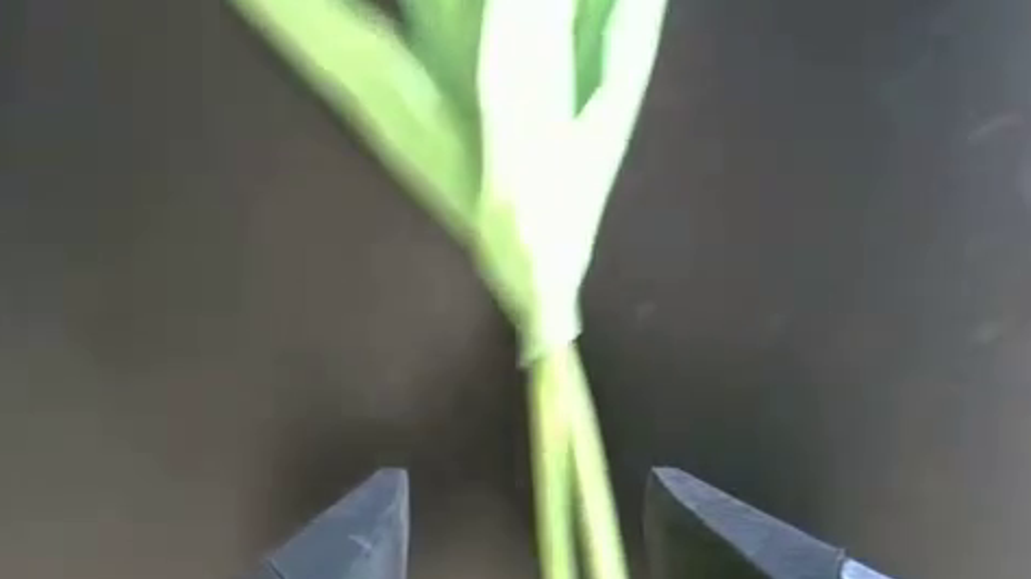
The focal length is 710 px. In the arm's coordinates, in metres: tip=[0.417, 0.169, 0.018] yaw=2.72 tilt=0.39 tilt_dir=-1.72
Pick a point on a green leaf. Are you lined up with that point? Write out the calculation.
Green leaf: at (333, 35)
Spot straight below the gripper: (547, 488)
Error right in the image ≈ -0.039 m
Error up in the image ≈ 0.083 m
Image right, in the arm's axes = (cos(yaw), sin(yaw)) = (cos(2.72), sin(2.72)) = (-0.912, 0.409)
Image up, in the arm's axes = (-sin(yaw), cos(yaw)) = (-0.409, -0.912)
Move = error right × image right + error up × image up = -0.039 × (-0.912, 0.409) + 0.083 × (-0.409, -0.912) = (0.002, -0.092) m
New position = tip + move = (0.417, 0.169) + (0.002, -0.092) = (0.419, 0.077) m
Distance to move = √(0.002² + (-0.092)²) = 0.092 m
Lined up (within 0.02 m)? 0.092 ≥ 0.02, so no
